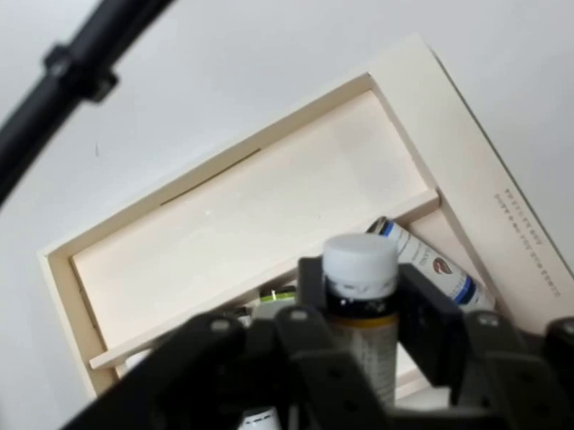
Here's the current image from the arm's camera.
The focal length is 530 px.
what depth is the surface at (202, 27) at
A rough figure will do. About 38 cm from the camera.
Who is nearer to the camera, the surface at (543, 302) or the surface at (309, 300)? Should be the surface at (309, 300).
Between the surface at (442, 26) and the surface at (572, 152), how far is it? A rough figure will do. Around 11 cm.
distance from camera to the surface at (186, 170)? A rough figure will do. The camera is 35 cm from the surface at (186, 170).
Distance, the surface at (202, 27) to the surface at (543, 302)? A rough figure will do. About 29 cm.
